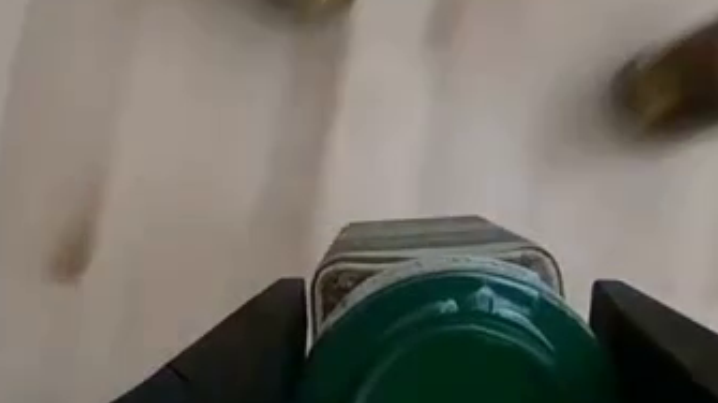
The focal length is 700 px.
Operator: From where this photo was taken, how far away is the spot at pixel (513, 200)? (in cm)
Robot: Roughly 32.2 cm
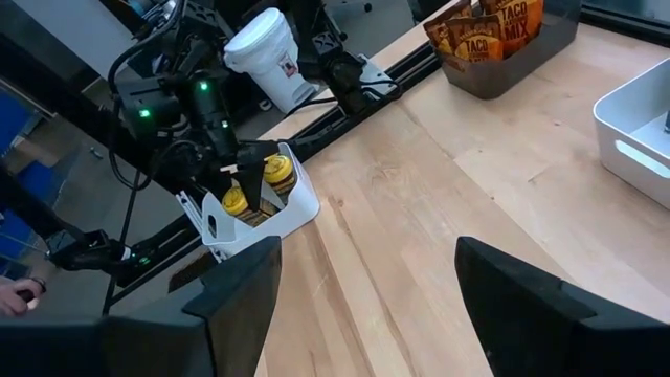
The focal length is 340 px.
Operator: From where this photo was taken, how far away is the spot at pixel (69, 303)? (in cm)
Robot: Roughly 245.8 cm
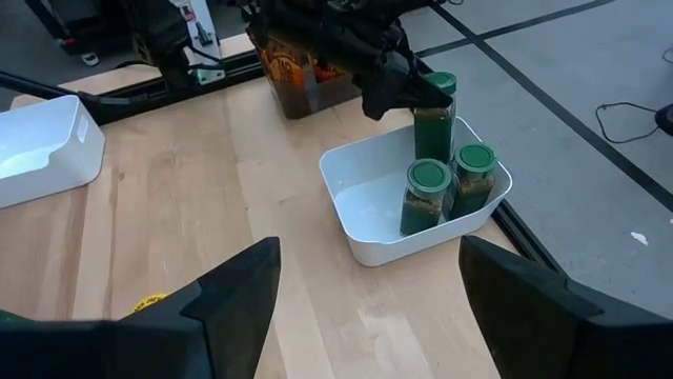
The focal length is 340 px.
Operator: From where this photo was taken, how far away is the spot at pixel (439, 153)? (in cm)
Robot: Roughly 40.2 cm
